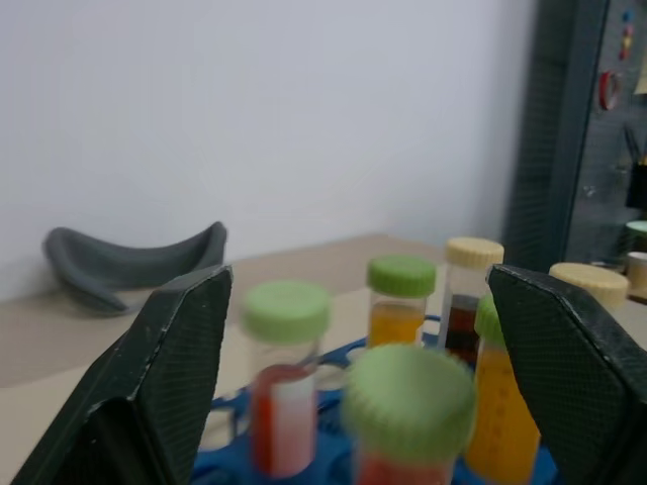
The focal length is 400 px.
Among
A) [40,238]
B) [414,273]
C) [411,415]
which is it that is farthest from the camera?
[40,238]

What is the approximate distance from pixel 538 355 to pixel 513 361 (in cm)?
1.3

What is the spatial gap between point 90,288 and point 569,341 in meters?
0.429

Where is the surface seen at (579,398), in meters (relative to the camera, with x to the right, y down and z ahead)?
(0.043, 0.026, 0.066)

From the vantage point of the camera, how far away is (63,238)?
41.8 centimetres

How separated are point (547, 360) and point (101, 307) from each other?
42.8 cm

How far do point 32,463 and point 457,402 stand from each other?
9.2 cm

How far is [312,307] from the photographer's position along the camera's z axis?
6.11 inches

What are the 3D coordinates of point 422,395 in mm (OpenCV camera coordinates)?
(26, 41, 107)

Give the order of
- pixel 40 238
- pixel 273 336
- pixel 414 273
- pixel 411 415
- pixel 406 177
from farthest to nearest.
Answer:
pixel 406 177, pixel 40 238, pixel 414 273, pixel 273 336, pixel 411 415

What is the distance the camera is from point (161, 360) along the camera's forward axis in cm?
6.1

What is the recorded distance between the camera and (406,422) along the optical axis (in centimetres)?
9.9

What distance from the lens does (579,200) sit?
1.076 m

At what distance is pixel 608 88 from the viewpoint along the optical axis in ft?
3.349

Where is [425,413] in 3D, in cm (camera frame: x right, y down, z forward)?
(2.6, 4.3, 10.1)

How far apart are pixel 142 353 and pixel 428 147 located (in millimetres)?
844

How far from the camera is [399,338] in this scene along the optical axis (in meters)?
0.206

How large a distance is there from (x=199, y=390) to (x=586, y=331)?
69mm

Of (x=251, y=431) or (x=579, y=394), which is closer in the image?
(x=579, y=394)

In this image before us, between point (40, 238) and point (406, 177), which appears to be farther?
point (406, 177)

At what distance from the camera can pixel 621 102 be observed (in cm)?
109.0

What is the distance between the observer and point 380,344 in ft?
0.690

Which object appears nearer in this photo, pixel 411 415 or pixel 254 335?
pixel 411 415
